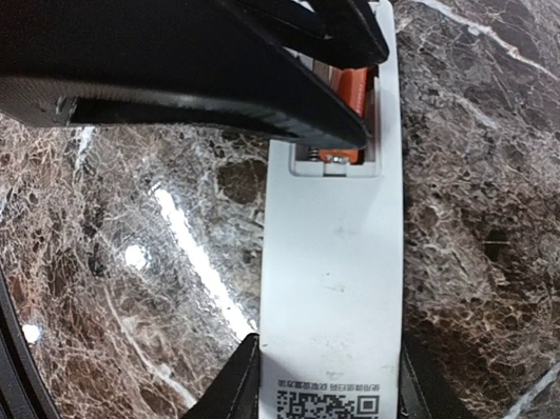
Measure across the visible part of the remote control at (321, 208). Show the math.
True span: about 3.5 cm
Edges: (265, 207), (403, 210)
Span in pixels = sqrt((403 - 265)^2 + (210 - 207)^2) = 138 px
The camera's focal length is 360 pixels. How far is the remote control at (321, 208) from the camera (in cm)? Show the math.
Depth = focal length * true span / span in pixels = 360 * 3.5 / 138 = 9.1 cm
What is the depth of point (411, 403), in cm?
7.1
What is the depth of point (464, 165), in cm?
11.0
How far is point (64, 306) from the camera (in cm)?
11.1
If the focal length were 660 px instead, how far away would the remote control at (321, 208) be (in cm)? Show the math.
Depth = focal length * true span / span in pixels = 660 * 3.5 / 138 = 16.7 cm
